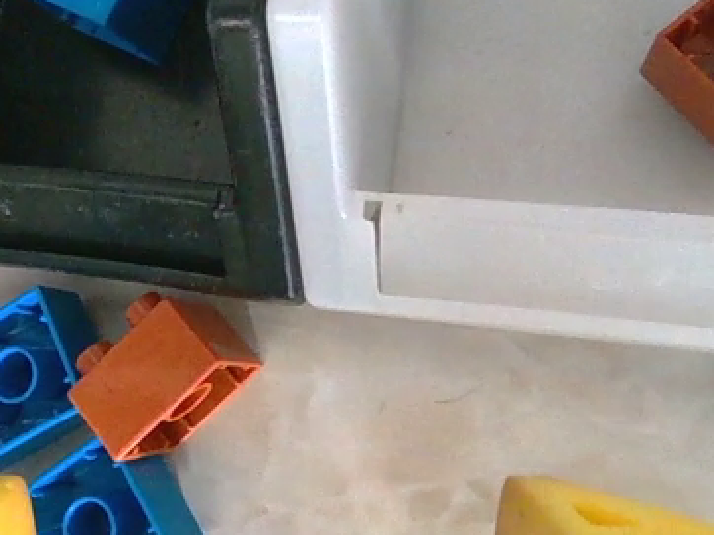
Are the robot's fingers to the right of the blue brick near [117, 522]? -> yes
To get to the orange-brown brick near [152, 387], what vertical direction in the photo does the blue brick near [117, 522] need to move in? -> up
Quick check: is the hand left or right of the orange-brown brick near [152, 387] in the frame? -> right
